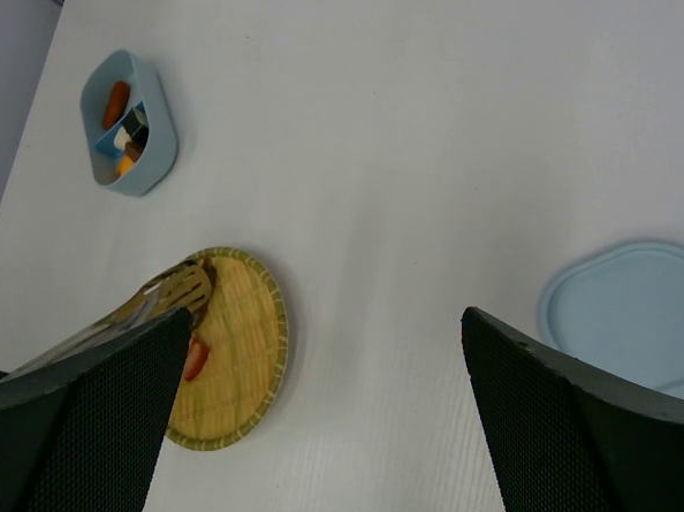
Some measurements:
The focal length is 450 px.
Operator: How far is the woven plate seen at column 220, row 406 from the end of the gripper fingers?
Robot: Distance is 282 millimeters.
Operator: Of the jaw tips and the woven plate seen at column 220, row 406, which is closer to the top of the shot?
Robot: The jaw tips are closer to the top edge than the woven plate seen at column 220, row 406.
